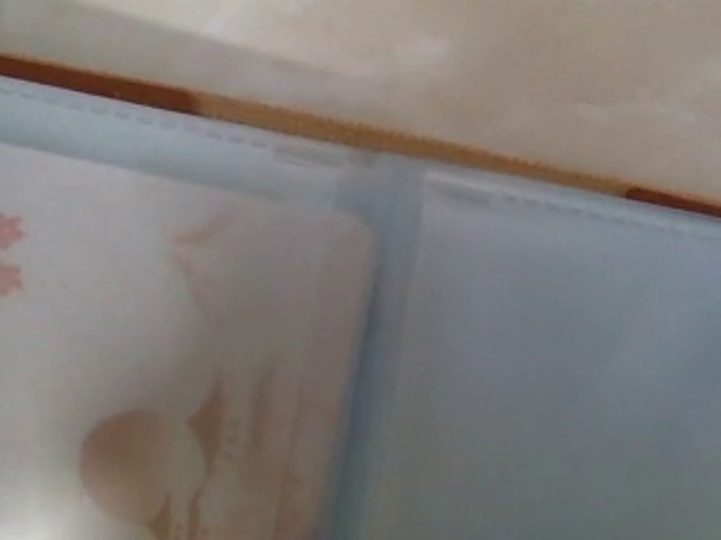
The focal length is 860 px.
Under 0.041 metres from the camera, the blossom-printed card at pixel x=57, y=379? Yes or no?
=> No
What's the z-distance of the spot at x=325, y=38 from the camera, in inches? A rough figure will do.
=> It's 4 inches away.
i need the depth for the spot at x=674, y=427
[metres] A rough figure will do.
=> 0.08 metres.
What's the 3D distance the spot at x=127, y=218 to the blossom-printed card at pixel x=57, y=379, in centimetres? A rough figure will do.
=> They're about 2 centimetres apart.
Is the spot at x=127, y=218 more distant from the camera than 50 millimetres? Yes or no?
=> Yes
